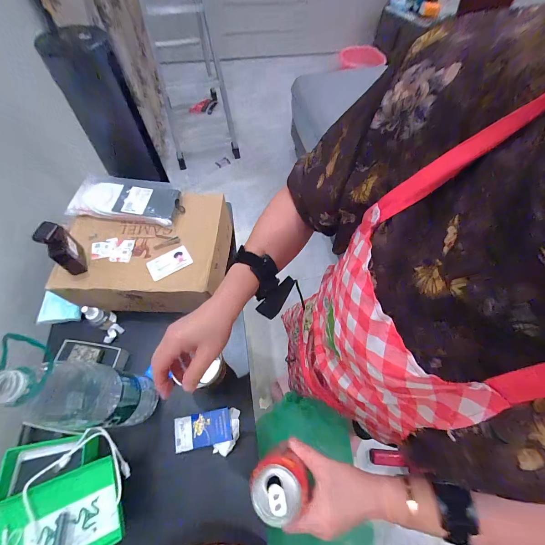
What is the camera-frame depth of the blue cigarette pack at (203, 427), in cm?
48.9
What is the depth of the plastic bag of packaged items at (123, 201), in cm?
56.0
